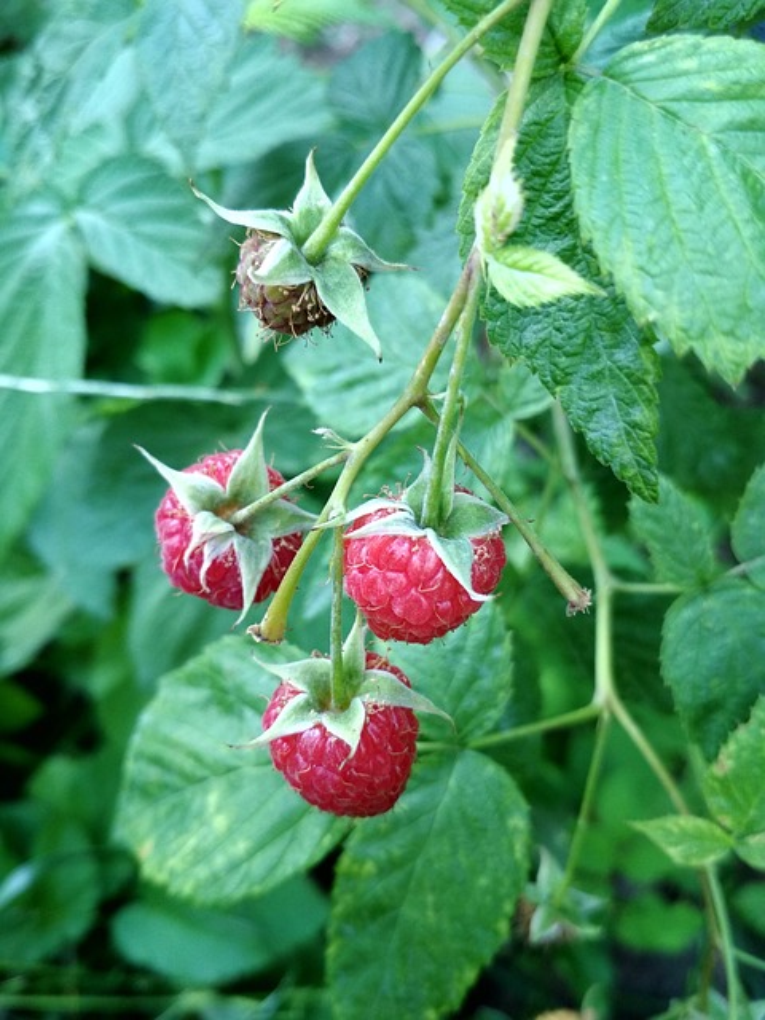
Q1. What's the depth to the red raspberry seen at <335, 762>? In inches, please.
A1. Roughly 7.9in.

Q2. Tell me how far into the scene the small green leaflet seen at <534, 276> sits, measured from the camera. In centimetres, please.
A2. Roughly 16.8cm.

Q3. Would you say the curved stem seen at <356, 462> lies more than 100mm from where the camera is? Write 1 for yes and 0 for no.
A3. 1

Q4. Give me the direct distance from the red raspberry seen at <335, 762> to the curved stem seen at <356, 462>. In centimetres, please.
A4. Roughly 3.9cm.

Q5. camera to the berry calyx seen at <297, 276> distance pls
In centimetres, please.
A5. Roughly 18.9cm.

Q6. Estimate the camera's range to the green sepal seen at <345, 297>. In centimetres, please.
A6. Roughly 19.1cm.

